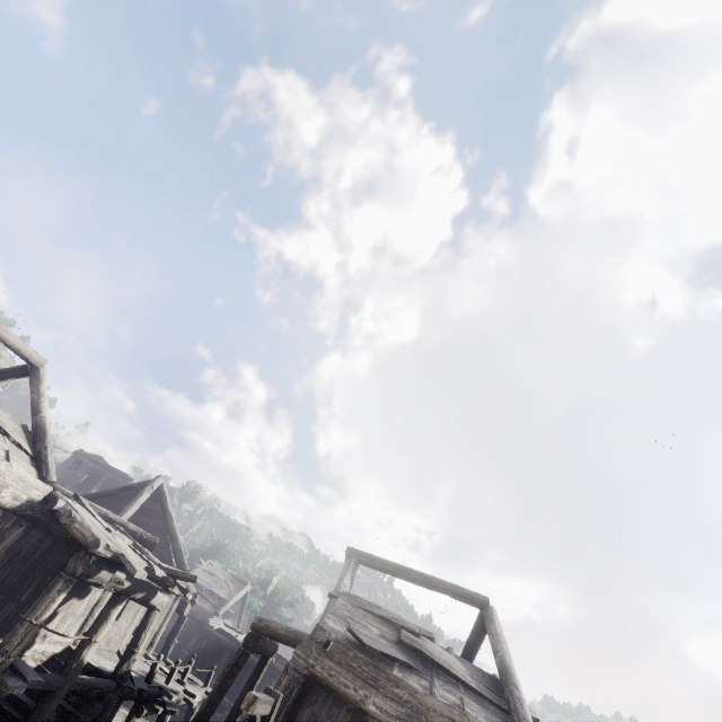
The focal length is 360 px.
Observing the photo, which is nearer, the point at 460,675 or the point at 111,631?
the point at 460,675

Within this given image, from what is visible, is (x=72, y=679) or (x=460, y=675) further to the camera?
(x=72, y=679)

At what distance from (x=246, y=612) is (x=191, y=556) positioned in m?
12.4

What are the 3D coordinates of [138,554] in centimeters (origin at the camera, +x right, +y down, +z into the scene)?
(-658, 571, 1066)

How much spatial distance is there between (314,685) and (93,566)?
599cm

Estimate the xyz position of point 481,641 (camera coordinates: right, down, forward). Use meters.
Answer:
(4.03, 9.40, 12.11)

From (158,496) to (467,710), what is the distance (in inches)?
678

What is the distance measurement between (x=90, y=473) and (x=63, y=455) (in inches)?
807

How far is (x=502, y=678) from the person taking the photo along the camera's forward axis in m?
8.77

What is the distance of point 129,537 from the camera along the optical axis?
11484mm

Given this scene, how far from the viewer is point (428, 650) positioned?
870cm

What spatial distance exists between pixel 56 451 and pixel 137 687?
5442 centimetres

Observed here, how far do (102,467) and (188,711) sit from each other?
26142 millimetres

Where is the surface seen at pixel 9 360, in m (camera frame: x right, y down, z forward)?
(-24.58, -0.04, 25.25)

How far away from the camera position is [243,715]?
21.0 metres

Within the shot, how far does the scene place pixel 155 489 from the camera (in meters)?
18.5

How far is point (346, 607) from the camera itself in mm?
9570

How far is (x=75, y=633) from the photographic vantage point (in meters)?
11.4

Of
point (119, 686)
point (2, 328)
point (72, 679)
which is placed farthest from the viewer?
point (2, 328)

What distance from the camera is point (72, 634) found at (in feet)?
37.2

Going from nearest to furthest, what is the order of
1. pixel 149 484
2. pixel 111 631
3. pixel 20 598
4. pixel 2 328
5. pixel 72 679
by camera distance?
pixel 72 679, pixel 20 598, pixel 2 328, pixel 111 631, pixel 149 484

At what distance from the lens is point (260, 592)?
123ft

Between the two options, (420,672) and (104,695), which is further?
(104,695)
